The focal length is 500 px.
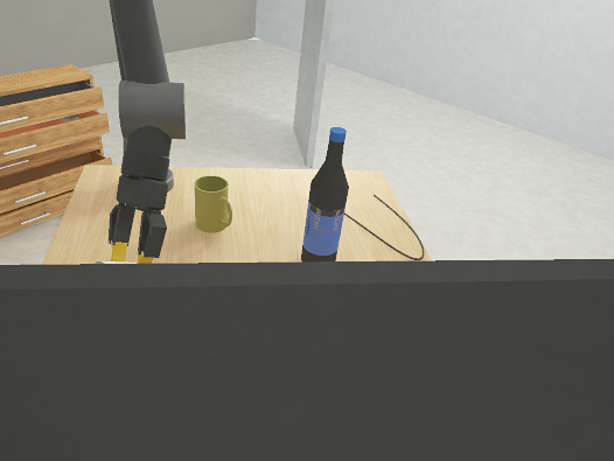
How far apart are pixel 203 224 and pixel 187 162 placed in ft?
5.910

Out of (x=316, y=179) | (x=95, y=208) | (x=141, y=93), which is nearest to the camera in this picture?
(x=141, y=93)

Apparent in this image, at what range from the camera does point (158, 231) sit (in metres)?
0.768

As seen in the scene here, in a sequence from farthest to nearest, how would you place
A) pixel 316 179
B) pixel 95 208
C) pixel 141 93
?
pixel 95 208, pixel 316 179, pixel 141 93

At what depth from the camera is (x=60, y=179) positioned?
2.153m

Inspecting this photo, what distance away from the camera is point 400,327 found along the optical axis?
30.5cm

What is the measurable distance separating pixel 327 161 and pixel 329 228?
13.6 centimetres

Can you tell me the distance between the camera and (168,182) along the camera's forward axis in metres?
1.224

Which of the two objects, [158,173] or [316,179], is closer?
[158,173]

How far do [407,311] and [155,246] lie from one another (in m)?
0.563

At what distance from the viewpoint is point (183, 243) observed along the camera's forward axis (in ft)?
3.531

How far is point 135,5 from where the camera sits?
31.91 inches

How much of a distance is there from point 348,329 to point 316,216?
2.252 feet

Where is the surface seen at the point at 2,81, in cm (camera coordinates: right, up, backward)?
(-124.8, 61.3, -201.6)

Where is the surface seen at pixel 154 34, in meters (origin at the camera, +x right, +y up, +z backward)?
(-0.250, 0.322, -0.815)

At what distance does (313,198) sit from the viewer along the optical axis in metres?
0.968

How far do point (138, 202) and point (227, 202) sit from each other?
0.300 meters

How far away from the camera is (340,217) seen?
989 millimetres

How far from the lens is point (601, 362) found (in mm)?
359

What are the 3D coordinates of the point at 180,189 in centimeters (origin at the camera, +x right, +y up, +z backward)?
(-32.3, 10.4, -125.8)

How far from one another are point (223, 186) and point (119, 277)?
875 mm
